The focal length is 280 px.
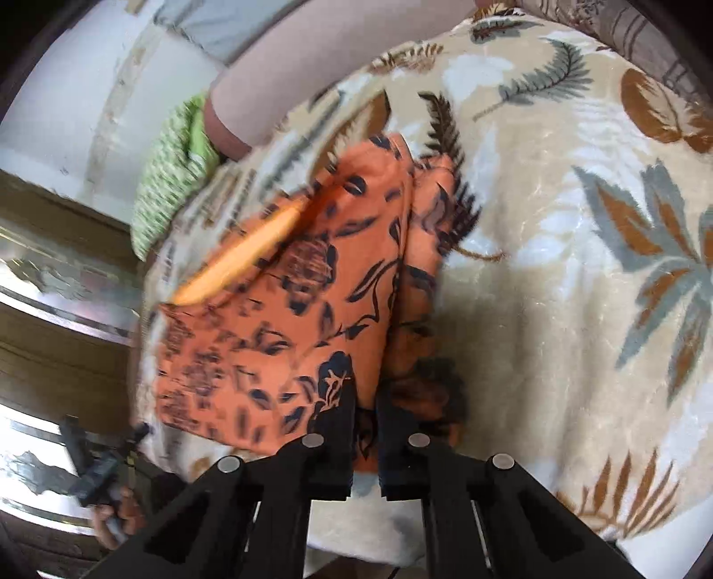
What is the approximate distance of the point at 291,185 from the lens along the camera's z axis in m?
0.33

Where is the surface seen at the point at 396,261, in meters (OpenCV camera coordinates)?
(0.020, -0.030, 0.156)

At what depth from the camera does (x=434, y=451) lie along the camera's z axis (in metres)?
0.07

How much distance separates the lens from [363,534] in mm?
144

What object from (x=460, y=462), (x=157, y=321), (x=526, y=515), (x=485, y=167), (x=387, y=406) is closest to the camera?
(x=526, y=515)

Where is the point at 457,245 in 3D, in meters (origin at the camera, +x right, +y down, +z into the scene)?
(0.061, -0.043, 0.165)

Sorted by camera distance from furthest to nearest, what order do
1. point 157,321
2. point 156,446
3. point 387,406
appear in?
point 157,321, point 156,446, point 387,406

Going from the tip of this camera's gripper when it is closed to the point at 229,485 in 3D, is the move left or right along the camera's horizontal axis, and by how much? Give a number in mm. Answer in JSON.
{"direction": "left", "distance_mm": 36}

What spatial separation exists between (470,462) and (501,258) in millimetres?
114

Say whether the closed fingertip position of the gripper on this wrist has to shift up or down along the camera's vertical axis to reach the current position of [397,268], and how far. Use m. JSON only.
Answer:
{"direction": "up", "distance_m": 0.063}

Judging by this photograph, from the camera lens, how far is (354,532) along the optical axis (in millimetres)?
148

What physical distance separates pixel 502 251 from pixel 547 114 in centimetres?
11.6

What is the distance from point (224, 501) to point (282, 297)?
18.1cm

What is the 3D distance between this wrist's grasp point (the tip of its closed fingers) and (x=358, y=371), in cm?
1.5

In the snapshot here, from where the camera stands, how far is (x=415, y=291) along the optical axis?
157 millimetres

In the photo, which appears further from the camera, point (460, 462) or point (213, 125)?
point (213, 125)

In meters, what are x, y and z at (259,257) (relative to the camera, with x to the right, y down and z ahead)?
(-0.100, -0.055, 0.252)

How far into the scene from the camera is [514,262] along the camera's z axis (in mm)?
131

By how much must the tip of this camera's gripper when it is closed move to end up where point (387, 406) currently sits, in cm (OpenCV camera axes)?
(0.8, -0.1, -3.0)

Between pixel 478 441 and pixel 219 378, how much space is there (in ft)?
0.78

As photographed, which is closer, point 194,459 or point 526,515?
point 526,515

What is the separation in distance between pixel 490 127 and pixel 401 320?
164 millimetres

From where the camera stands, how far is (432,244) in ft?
0.54

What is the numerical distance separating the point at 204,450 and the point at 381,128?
1.479ft

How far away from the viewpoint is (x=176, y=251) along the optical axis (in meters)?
0.62

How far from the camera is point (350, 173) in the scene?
0.19 metres

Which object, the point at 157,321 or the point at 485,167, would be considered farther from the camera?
the point at 157,321
